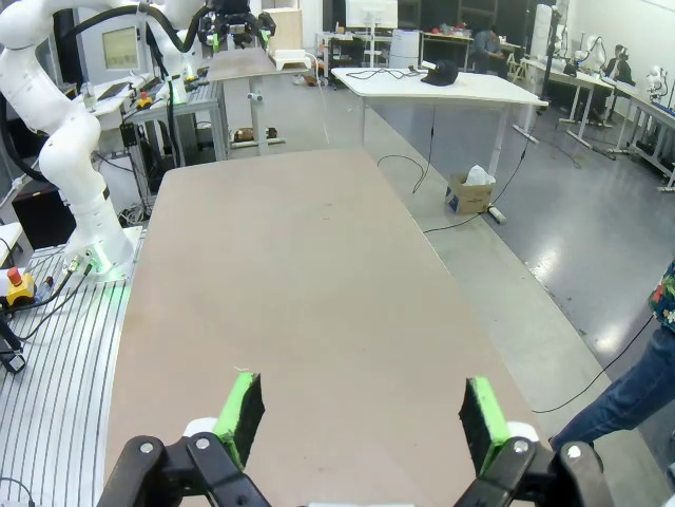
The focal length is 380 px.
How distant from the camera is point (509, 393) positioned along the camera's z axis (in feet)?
1.632

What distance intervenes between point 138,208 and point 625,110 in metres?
6.538

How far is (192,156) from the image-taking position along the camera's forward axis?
269.3cm

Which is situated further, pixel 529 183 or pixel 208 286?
pixel 529 183

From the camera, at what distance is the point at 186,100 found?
7.029 ft

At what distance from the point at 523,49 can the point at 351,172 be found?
586.9cm

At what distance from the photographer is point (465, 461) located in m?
0.425

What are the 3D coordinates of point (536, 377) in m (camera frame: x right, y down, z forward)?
(0.913, 0.507, 1.534)

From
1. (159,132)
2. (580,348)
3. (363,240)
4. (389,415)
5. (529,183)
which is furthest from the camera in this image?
(529,183)

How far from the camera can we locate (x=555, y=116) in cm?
460.2

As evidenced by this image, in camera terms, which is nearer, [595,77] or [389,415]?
[389,415]

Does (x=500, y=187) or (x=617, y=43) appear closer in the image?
(x=500, y=187)

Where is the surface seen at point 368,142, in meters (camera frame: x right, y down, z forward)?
(0.275, -1.149, 3.327)

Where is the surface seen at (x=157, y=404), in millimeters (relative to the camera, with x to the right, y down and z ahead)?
(-262, 197, 482)

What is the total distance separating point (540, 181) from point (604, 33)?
360.3cm

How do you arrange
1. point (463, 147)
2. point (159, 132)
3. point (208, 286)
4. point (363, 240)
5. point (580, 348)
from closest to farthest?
point (208, 286) < point (363, 240) < point (580, 348) < point (159, 132) < point (463, 147)

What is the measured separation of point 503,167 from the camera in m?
3.143

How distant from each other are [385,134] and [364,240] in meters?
2.985

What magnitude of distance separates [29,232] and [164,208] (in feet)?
6.496

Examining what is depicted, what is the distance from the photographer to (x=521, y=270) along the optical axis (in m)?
2.067

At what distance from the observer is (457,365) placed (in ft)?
1.771

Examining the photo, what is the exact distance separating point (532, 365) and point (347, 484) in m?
1.494

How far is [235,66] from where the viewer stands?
221.6 centimetres
